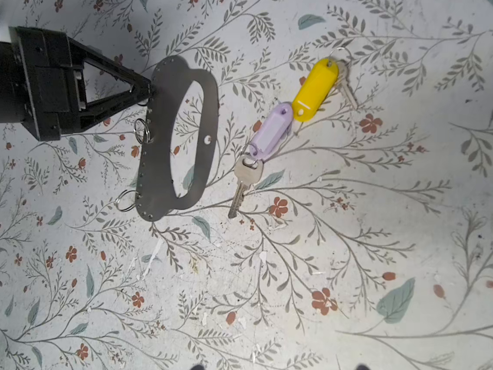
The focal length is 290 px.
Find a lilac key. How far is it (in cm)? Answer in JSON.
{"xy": [276, 127], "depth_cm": 23.7}
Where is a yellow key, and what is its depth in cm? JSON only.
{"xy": [322, 76], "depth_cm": 22.4}
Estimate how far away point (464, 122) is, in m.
0.193
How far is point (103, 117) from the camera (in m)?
0.252
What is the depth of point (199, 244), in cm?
26.0
